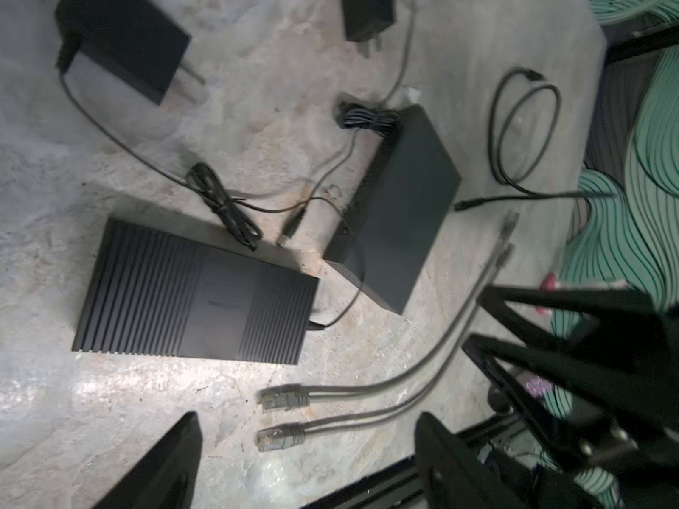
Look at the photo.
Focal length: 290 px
Estimate the real-world distance between the point at (379, 389) and the point at (225, 279). In cm, please.
Answer: 22.9
What's the distance between the point at (310, 331) and the point at (2, 375) (cm)?
Answer: 19.5
Which is the closer of the two, the point at (490, 261) or the point at (310, 331)?
Answer: point at (310, 331)
how far away is the point at (225, 279) from the camera in this shot
In cm, please.
Answer: 17.3
I'd like the distance from the camera to the point at (43, 103). In cm, please.
Answer: 12.8
Q: distance between the point at (43, 103) and the point at (342, 399) (cm)?
Answer: 29.9
Of the point at (2, 375) and the point at (342, 399), is the latter farther from the camera? (Y/N)
Answer: Y.
Estimate the camera's range to the point at (379, 389). In cm, please.
Answer: 32.5
